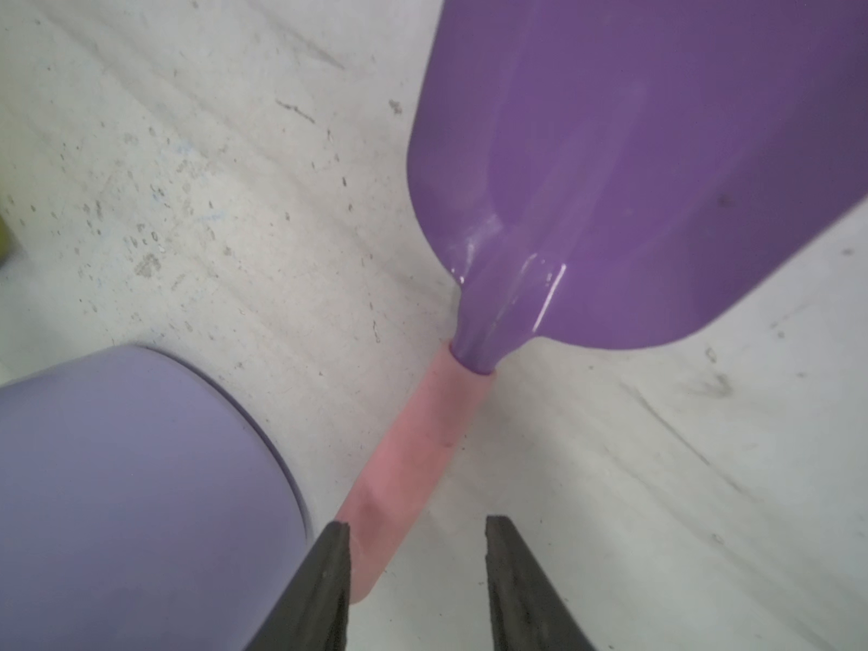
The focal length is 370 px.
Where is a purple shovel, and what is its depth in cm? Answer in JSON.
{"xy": [655, 169], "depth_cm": 7.1}
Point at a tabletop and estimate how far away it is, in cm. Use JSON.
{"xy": [214, 186], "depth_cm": 11.6}
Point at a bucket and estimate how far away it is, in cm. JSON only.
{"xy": [62, 479], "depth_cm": 10.9}
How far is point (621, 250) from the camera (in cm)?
7.8
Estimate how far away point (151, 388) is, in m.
0.143
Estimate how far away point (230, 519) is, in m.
0.133
